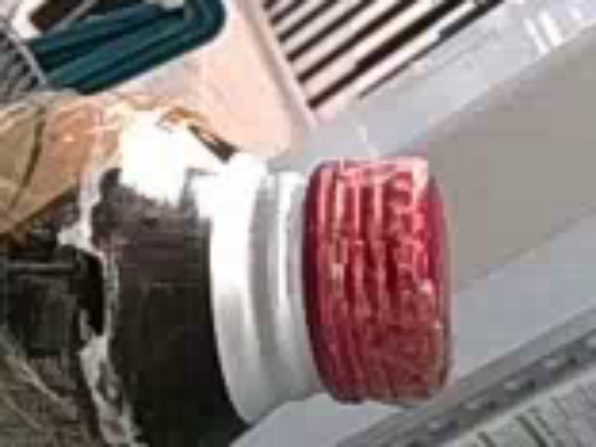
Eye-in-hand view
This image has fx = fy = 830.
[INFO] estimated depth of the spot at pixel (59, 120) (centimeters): 13
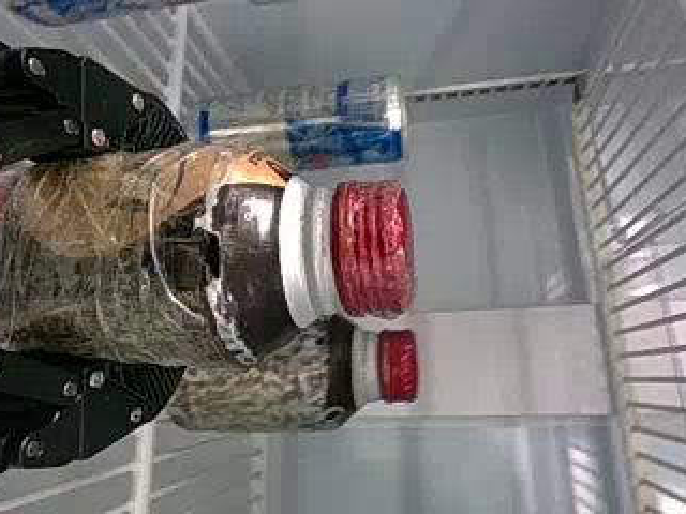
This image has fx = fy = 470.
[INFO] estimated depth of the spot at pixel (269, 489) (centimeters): 38
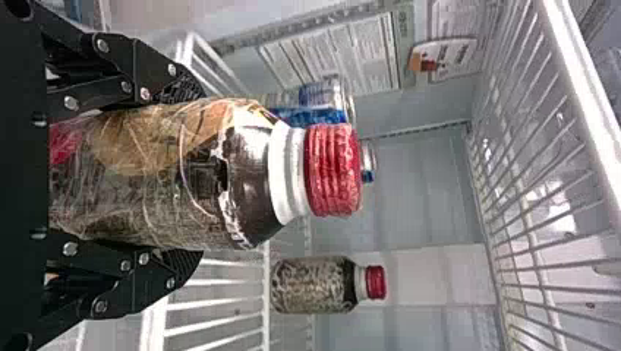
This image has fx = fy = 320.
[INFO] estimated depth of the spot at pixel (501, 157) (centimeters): 35
